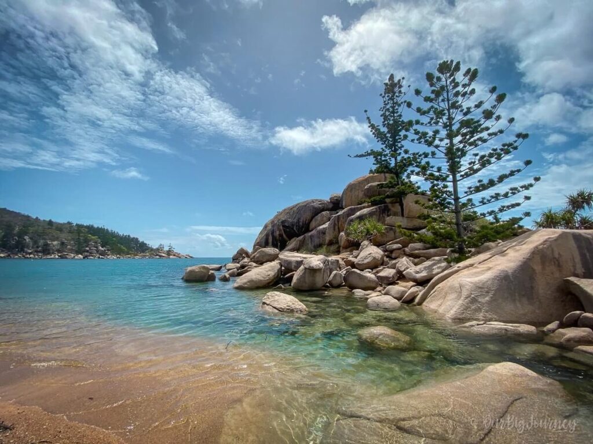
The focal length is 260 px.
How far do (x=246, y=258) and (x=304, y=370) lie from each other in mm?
34759

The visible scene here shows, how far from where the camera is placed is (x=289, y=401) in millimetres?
4129

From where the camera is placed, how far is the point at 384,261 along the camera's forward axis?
1953cm

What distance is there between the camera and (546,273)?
9.14 m

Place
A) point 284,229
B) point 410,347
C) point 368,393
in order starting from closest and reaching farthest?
point 368,393 < point 410,347 < point 284,229

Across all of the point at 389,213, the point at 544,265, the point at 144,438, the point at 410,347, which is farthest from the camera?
the point at 389,213

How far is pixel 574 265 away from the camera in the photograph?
30.1 feet

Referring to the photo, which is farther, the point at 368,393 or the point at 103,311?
the point at 103,311

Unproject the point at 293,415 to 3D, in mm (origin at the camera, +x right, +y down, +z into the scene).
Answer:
(-46, 2810, 3734)

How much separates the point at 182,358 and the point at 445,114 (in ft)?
70.9

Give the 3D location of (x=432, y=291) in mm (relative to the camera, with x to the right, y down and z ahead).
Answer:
(6159, 3139, 11711)

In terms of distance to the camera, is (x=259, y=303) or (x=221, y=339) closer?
(x=221, y=339)

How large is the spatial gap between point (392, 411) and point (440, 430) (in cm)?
64

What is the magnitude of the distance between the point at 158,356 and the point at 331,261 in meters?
13.5

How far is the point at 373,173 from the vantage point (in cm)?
3388

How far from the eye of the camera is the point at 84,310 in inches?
459

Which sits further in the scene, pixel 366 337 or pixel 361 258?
pixel 361 258

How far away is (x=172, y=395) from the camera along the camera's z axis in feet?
13.9

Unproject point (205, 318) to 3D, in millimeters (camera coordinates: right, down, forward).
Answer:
(-3549, 3798, 10109)

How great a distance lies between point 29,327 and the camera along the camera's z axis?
8648mm

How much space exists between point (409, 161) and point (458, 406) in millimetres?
22376

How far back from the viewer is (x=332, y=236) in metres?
31.0

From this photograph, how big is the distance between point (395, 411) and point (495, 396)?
1624 mm
